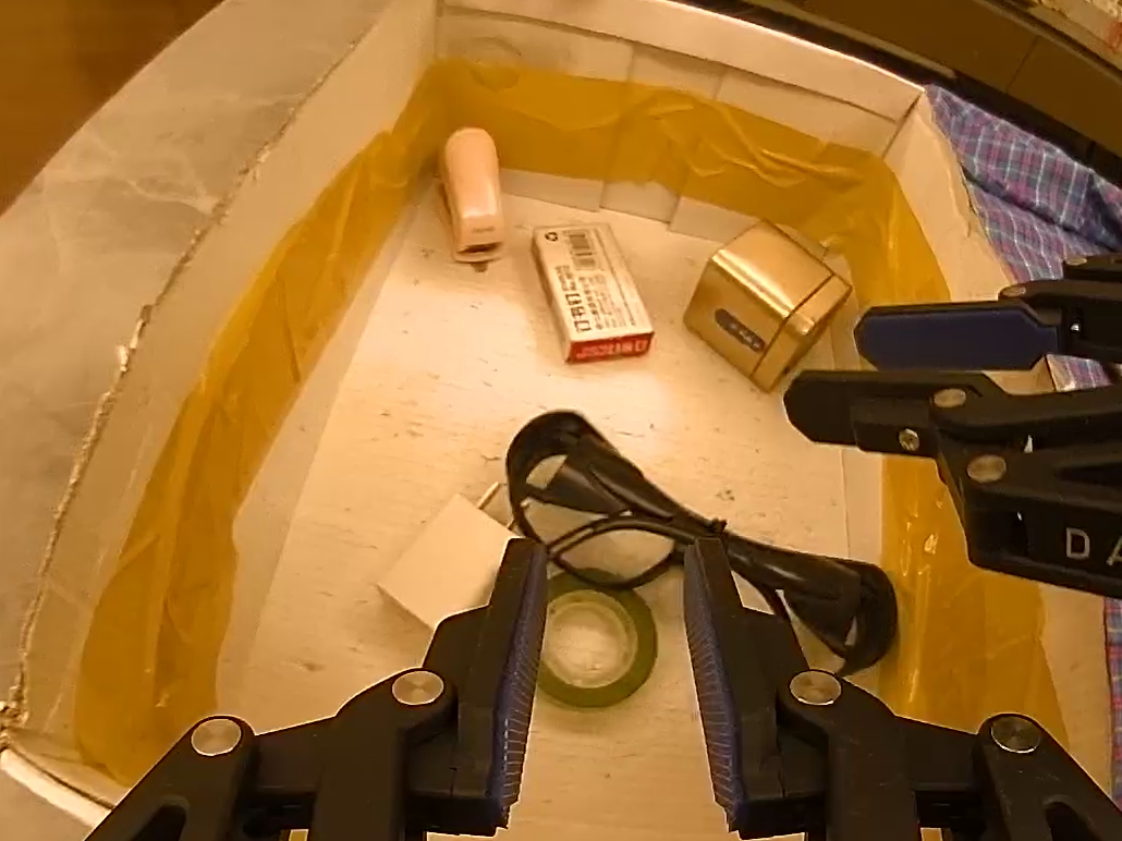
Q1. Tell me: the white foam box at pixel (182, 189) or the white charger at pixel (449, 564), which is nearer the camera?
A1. Pretty sure it's the white charger.

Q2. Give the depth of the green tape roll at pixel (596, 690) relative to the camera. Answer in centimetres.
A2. Estimated at 20.1cm.

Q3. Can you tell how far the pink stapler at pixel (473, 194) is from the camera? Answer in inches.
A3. Depth: 11.1in.

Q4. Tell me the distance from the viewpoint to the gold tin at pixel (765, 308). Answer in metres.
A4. The camera is 0.263m from the gold tin at pixel (765, 308).

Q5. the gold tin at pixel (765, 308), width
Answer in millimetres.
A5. That'd be about 57mm.

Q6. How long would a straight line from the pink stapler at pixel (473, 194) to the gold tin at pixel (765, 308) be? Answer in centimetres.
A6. Roughly 13.4cm in a straight line.

